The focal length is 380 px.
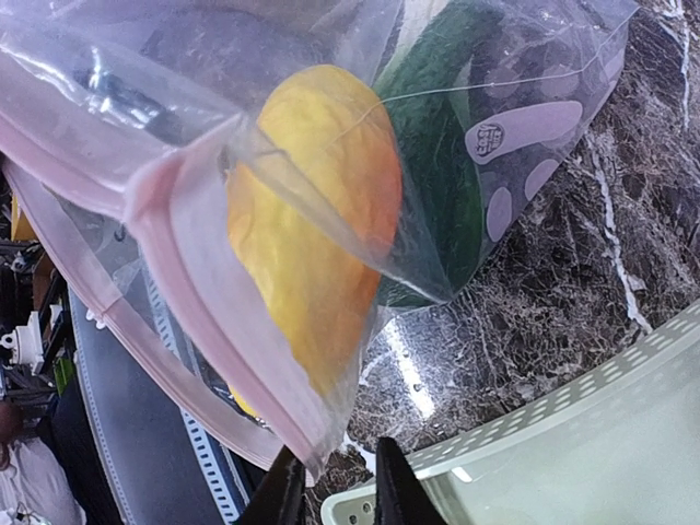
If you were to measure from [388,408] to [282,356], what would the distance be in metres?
0.214

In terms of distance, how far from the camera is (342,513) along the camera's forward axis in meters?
0.190

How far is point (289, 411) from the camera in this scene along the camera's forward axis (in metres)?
0.072

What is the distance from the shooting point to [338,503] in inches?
7.35

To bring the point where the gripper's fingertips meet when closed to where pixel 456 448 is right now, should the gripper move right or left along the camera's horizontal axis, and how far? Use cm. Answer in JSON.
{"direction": "right", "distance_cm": 6.1}

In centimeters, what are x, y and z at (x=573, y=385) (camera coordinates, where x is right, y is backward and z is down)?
(13.0, -17.3, 6.8)

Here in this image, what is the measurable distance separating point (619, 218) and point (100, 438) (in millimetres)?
840

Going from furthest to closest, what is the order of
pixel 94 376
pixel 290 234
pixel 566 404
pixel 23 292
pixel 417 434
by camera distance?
pixel 23 292
pixel 94 376
pixel 417 434
pixel 566 404
pixel 290 234

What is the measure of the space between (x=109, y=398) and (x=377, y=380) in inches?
20.77

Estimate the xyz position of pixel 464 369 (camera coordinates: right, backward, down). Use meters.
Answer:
(0.082, -0.233, 0.070)

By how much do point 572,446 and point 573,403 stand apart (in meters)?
0.093

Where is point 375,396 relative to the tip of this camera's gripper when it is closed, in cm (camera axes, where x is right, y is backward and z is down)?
(2.6, -17.4, 4.8)

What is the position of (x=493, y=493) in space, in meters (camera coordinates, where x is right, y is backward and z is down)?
(0.105, -0.208, 0.158)

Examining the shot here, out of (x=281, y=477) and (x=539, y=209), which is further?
(x=539, y=209)

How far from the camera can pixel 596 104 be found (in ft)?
0.604

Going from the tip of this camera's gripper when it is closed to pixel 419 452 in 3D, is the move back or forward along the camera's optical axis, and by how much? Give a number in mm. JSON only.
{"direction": "forward", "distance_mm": 139}

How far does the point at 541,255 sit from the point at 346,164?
0.164 meters

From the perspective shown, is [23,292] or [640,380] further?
[23,292]

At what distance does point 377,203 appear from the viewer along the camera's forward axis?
0.361ft

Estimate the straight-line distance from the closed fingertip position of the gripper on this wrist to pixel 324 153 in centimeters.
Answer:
8.2

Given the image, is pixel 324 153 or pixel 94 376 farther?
pixel 94 376

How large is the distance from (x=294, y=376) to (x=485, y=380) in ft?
0.623

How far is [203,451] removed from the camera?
0.380 metres

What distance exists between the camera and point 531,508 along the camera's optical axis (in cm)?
19.3

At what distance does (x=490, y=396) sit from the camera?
0.221 m

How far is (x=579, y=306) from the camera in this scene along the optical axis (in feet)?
0.638

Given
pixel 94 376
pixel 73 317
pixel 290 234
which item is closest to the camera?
pixel 290 234
